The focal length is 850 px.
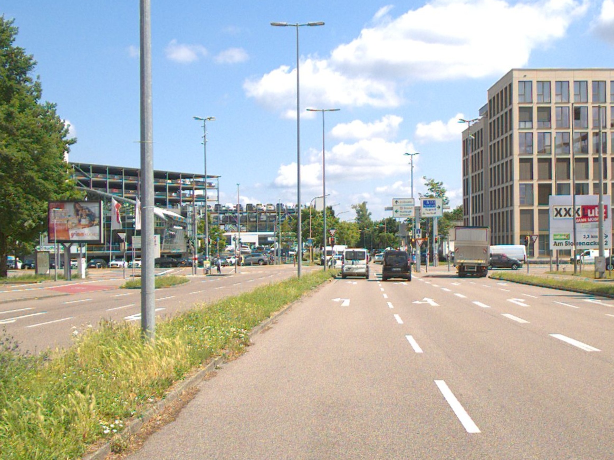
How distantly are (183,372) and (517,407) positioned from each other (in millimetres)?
3811

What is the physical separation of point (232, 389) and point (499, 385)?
3142 millimetres

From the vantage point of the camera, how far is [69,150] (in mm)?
71156

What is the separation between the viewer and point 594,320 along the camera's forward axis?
20.3 m

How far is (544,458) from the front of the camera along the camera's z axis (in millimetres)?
6423

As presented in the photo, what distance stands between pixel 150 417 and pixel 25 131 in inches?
2166

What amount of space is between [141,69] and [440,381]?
569 centimetres

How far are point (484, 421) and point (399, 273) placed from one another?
148ft

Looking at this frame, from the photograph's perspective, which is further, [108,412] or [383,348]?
[383,348]

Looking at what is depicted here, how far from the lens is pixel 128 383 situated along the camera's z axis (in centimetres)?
791

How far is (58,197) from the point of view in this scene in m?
67.5

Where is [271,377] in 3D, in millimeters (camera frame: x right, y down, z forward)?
(-445, 1790, 10874)

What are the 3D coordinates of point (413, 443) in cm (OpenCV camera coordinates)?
(87, 167, 690)

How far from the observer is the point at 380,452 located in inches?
262

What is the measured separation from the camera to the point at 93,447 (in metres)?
6.25

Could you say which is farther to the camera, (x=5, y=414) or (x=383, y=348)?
(x=383, y=348)

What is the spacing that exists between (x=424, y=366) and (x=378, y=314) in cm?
1088

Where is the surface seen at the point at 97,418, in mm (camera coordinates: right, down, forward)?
(-1613, 1389, 6642)

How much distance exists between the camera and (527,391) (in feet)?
31.3

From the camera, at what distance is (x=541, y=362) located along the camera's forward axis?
40.0ft

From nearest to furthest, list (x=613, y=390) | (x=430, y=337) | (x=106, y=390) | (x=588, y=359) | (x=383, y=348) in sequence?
1. (x=106, y=390)
2. (x=613, y=390)
3. (x=588, y=359)
4. (x=383, y=348)
5. (x=430, y=337)

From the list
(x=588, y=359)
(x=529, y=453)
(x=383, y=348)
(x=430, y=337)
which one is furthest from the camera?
(x=430, y=337)

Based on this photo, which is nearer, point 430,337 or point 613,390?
point 613,390
